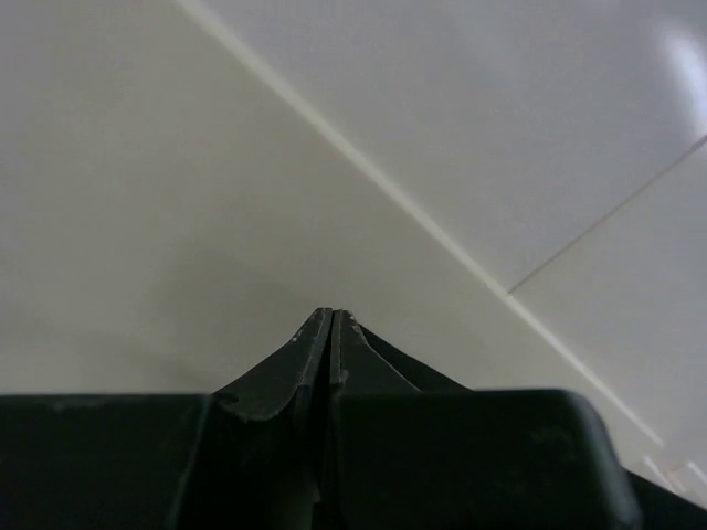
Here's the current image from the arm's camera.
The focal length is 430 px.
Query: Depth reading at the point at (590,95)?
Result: 17.5 inches.
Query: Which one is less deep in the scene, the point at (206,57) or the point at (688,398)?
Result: The point at (206,57).
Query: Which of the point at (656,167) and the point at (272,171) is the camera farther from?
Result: The point at (656,167).
